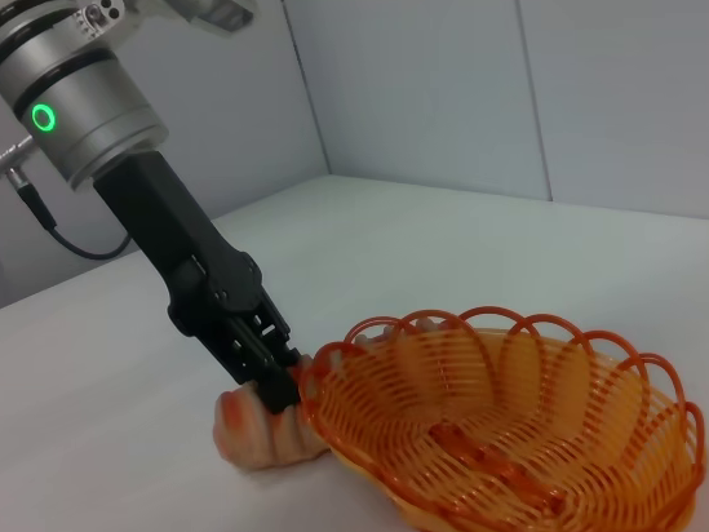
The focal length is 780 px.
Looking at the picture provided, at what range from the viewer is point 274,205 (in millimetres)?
968

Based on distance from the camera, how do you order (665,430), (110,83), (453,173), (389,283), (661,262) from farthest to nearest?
(453,173), (389,283), (661,262), (110,83), (665,430)

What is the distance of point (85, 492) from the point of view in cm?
45.8

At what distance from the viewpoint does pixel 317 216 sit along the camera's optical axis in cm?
86.9

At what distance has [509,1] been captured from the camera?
0.643 m

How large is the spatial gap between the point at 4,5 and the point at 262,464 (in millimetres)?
248

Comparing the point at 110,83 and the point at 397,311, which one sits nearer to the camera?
the point at 110,83

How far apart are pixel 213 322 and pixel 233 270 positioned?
0.091 ft

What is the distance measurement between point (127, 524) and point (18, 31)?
248 millimetres

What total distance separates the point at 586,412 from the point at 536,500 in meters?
0.052

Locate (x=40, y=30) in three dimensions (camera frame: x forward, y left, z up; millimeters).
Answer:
(359, 140, 106)

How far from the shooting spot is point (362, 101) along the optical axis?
2.965ft

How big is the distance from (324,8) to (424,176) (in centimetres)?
22.5

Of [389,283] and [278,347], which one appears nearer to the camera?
[278,347]

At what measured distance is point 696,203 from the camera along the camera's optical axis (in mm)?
568

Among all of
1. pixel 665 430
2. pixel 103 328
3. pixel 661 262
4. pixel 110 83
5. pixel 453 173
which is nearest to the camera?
pixel 665 430

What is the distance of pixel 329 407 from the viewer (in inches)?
14.68

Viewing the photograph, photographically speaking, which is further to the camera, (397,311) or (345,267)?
(345,267)

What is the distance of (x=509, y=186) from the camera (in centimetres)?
74.0

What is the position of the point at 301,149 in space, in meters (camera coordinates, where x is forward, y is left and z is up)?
(1.035, 0.070, 0.155)

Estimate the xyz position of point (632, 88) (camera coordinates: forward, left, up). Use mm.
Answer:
(573, -205, 131)

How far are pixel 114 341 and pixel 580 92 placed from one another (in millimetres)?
436

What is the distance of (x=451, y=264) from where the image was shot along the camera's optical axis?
62.7 cm
